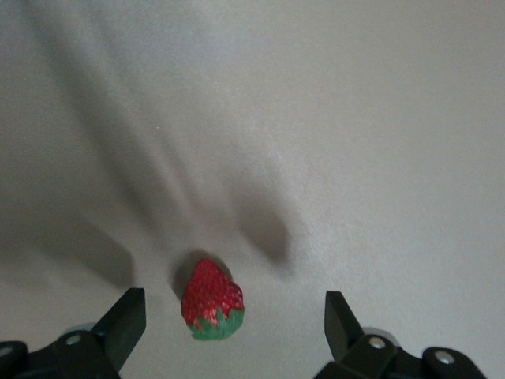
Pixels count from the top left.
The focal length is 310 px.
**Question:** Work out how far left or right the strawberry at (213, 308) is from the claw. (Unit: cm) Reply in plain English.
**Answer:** My estimate is 0.9 centimetres to the left.

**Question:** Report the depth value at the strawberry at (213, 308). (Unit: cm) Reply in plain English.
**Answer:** 14.3 centimetres or so.

